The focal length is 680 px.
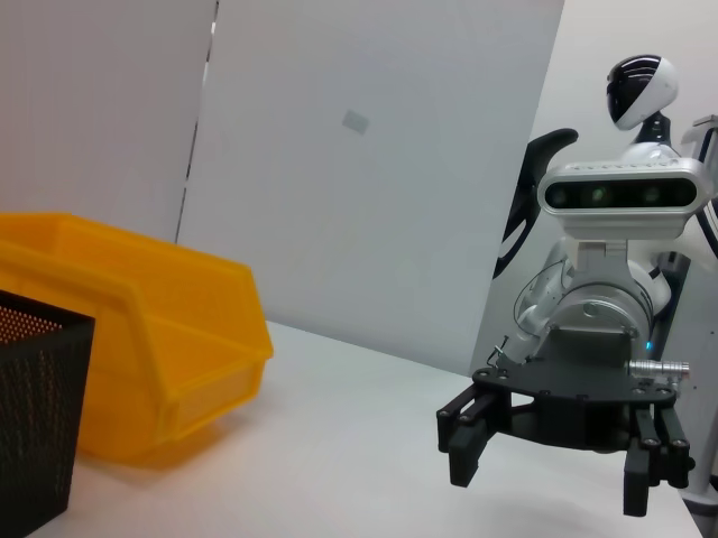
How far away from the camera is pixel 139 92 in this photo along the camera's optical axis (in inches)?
28.32

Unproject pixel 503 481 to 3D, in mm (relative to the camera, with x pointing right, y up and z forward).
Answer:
(118, -164, 538)

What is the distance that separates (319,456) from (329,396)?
13.0 centimetres

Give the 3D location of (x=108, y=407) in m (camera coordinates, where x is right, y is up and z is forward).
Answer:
(-0.150, -0.083, 0.424)

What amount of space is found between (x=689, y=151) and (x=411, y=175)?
5.188 feet

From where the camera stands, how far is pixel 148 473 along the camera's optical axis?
0.43 meters

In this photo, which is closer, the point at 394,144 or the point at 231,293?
the point at 231,293

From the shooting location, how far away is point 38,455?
33.9cm

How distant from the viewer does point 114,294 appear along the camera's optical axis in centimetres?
40.6

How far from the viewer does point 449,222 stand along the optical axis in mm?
818

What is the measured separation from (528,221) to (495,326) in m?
0.58

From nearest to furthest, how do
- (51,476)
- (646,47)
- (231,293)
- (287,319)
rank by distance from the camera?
(51,476)
(231,293)
(287,319)
(646,47)

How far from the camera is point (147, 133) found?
2.469ft

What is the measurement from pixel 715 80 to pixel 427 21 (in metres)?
1.93

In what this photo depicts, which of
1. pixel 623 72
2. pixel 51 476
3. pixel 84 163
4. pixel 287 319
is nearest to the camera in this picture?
pixel 51 476

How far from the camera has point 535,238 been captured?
2.54 metres

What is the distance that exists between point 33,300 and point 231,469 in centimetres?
17.6

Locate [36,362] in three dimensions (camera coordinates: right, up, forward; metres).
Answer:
(-0.146, -0.042, 0.320)

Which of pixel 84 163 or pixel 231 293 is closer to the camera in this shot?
pixel 231 293

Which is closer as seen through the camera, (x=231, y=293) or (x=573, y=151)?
(x=231, y=293)

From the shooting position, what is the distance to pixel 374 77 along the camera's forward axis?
0.81 m

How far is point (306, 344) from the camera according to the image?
0.79 metres

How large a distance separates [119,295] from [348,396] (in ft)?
0.97
